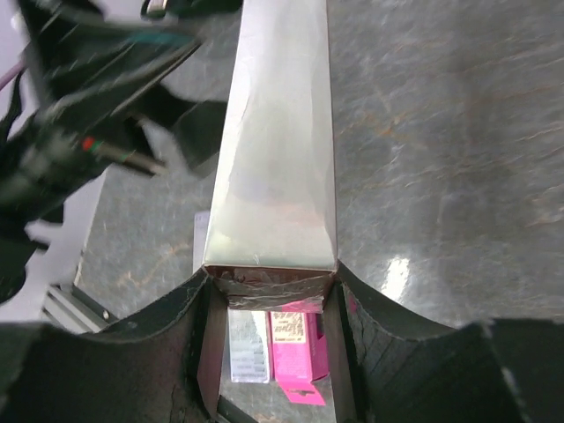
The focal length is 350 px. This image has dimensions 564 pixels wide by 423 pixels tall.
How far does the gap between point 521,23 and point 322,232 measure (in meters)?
0.282

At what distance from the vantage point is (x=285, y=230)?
4.07 inches

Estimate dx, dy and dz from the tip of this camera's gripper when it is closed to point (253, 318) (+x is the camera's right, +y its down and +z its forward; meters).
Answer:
(-0.023, 0.075, 0.161)

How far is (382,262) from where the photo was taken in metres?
0.291

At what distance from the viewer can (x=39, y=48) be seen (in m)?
0.181

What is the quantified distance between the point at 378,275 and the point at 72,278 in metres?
0.609

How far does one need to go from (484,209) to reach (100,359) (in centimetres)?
28.1

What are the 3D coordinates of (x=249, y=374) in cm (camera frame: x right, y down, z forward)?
(-2.7, 14.2, 30.2)

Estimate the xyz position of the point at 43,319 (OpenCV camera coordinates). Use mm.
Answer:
(-432, 195, 622)

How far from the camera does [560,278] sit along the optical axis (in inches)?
8.77

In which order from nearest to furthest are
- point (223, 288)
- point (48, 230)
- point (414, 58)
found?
point (223, 288) < point (414, 58) < point (48, 230)

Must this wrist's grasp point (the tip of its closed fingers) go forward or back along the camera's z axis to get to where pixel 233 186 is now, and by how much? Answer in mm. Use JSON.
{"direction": "back", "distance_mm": 39}

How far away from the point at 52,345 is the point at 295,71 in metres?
0.122

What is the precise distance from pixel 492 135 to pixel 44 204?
34.4 cm

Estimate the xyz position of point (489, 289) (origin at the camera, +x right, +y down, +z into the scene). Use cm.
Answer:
(14.9, 5.5, 24.4)

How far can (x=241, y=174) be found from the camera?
112 millimetres

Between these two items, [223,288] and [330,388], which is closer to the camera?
[330,388]

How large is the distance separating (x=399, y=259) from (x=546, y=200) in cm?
10.9

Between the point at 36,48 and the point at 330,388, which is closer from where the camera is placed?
the point at 330,388

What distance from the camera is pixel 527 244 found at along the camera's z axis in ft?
0.774

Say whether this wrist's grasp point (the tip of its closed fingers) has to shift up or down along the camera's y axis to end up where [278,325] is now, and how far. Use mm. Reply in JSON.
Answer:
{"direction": "down", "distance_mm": 78}

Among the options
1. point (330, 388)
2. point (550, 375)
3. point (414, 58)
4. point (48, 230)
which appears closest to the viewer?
point (550, 375)

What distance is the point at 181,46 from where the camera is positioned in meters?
0.170

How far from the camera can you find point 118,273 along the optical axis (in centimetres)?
51.3

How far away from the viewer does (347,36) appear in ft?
1.167

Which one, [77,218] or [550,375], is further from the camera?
[77,218]

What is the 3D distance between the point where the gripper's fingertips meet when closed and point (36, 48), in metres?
0.169
